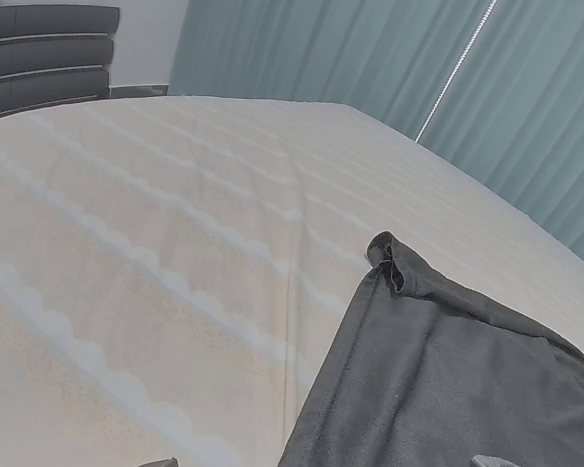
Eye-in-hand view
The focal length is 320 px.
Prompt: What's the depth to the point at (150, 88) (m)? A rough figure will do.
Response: approx. 2.03 m

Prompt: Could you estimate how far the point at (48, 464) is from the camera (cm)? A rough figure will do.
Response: approx. 10 cm

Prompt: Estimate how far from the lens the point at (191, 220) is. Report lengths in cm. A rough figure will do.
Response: approx. 28 cm

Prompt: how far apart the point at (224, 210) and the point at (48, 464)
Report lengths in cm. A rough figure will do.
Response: approx. 24 cm

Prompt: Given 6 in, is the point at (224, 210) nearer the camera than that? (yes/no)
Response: no

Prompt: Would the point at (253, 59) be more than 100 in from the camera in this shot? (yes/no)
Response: no

